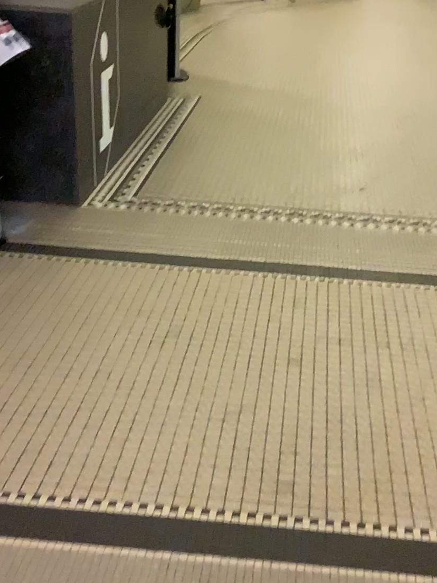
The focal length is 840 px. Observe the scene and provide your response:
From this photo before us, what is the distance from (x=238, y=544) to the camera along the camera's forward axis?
2.07 m

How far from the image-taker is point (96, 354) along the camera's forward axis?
287 centimetres

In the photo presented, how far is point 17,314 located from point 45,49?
1.48m

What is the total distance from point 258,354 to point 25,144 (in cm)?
183

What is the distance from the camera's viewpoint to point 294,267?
11.7 ft

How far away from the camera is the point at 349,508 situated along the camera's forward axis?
86.5 inches

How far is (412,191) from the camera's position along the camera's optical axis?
4.50 meters

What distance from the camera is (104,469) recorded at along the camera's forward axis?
2323 mm

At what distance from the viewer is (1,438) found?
8.00 ft

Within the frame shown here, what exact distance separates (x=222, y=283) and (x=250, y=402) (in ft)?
2.79

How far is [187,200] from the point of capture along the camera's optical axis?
4.31 meters

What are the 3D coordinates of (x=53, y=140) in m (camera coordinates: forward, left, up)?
(4.09, 0.80, 0.73)

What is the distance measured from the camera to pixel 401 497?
224 centimetres

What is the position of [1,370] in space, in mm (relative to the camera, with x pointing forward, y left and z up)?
(2764, 701, -255)

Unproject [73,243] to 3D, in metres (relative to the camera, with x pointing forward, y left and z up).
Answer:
(3.73, 0.64, 0.21)
